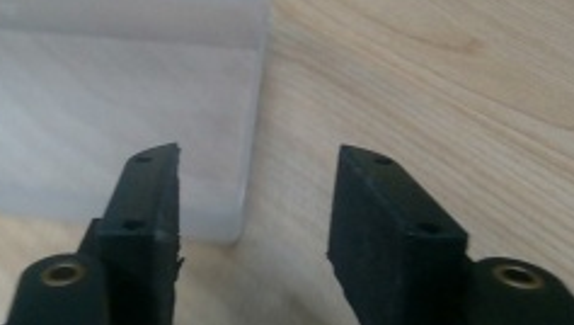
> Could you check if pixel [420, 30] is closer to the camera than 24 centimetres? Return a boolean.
true
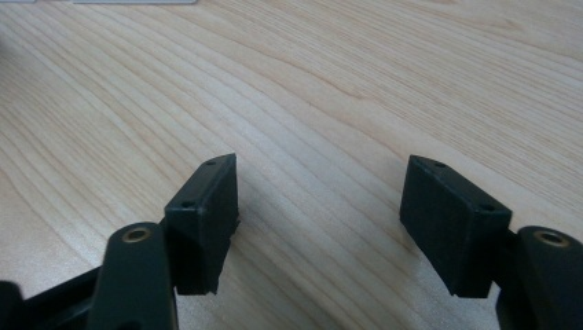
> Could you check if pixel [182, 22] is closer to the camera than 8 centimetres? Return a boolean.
false
